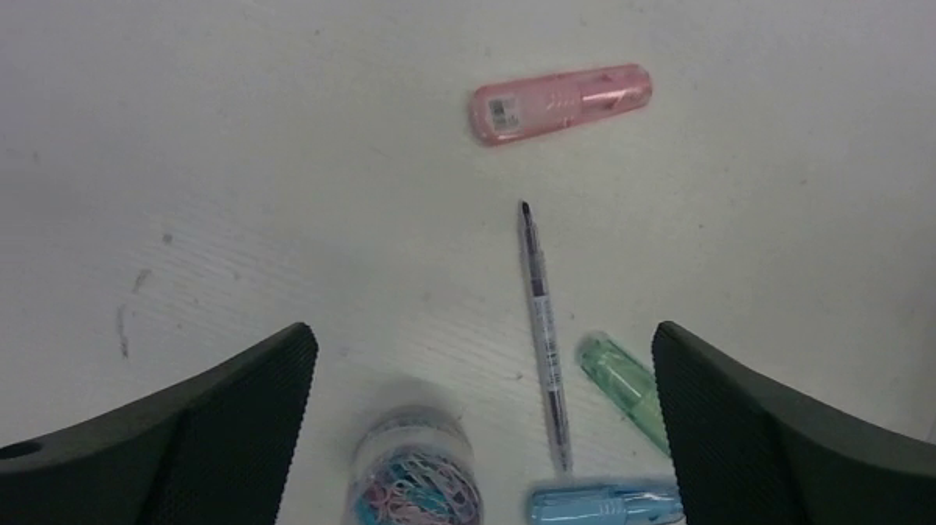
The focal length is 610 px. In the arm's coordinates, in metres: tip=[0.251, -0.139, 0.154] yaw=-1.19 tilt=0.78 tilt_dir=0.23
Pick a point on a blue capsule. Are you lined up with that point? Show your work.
Blue capsule: pixel (601, 508)
Where the gripper would land if it went straight down: (443, 297)
Offset right in the image ~ 0.079 m
Offset up in the image ~ -0.108 m
Image right, in the arm's axes = (cos(yaw), sin(yaw)) = (cos(-1.19), sin(-1.19)) = (0.372, -0.928)
Image up, in the arm's axes = (-sin(yaw), cos(yaw)) = (0.928, 0.372)
Move = offset right * image right + offset up * image up = 0.079 * (0.372, -0.928) + (-0.108) * (0.928, 0.372) = (-0.071, -0.113) m
Goal = tip + move = (0.251, -0.139) + (-0.071, -0.113) = (0.180, -0.252) m
Distance to move = sqrt((-0.071)**2 + (-0.113)**2) = 0.133 m
Lined up (within 0.02 m)? 0.133 >= 0.02, so no
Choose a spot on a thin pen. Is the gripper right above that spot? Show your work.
Thin pen: pixel (543, 331)
Where the gripper would land if it went straight down: (443, 297)
Offset right in the image ~ 0.048 m
Offset up in the image ~ -0.016 m
Image right, in the arm's axes = (cos(yaw), sin(yaw)) = (cos(-1.19), sin(-1.19)) = (0.372, -0.928)
Image up, in the arm's axes = (-sin(yaw), cos(yaw)) = (0.928, 0.372)
Move = offset right * image right + offset up * image up = 0.048 * (0.372, -0.928) + (-0.016) * (0.928, 0.372) = (0.003, -0.050) m
Goal = tip + move = (0.251, -0.139) + (0.003, -0.050) = (0.254, -0.189) m
Distance to move = sqrt(0.003**2 + (-0.050)**2) = 0.050 m
Lined up (within 0.02 m)? 0.050 >= 0.02, so no
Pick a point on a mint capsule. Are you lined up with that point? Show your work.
Mint capsule: pixel (624, 390)
Where the gripper would land if it went straight down: (443, 297)
Offset right in the image ~ 0.089 m
Offset up in the image ~ -0.046 m
Image right, in the arm's axes = (cos(yaw), sin(yaw)) = (cos(-1.19), sin(-1.19)) = (0.372, -0.928)
Image up, in the arm's axes = (-sin(yaw), cos(yaw)) = (0.928, 0.372)
Move = offset right * image right + offset up * image up = 0.089 * (0.372, -0.928) + (-0.046) * (0.928, 0.372) = (-0.010, -0.100) m
Goal = tip + move = (0.251, -0.139) + (-0.010, -0.100) = (0.241, -0.239) m
Distance to move = sqrt((-0.010)**2 + (-0.100)**2) = 0.100 m
Lined up (within 0.02 m)? 0.100 >= 0.02, so no
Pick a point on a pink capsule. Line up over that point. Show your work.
Pink capsule: pixel (562, 105)
Where the gripper would land if it went straight down: (443, 297)
Offset right in the image ~ 0.053 m
Offset up in the image ~ 0.090 m
Image right, in the arm's axes = (cos(yaw), sin(yaw)) = (cos(-1.19), sin(-1.19)) = (0.372, -0.928)
Image up, in the arm's axes = (-sin(yaw), cos(yaw)) = (0.928, 0.372)
Move = offset right * image right + offset up * image up = 0.053 * (0.372, -0.928) + 0.090 * (0.928, 0.372) = (0.103, -0.016) m
Goal = tip + move = (0.251, -0.139) + (0.103, -0.016) = (0.354, -0.155) m
Distance to move = sqrt(0.103**2 + (-0.016)**2) = 0.104 m
Lined up already (within 0.02 m)? 0.104 >= 0.02, so no
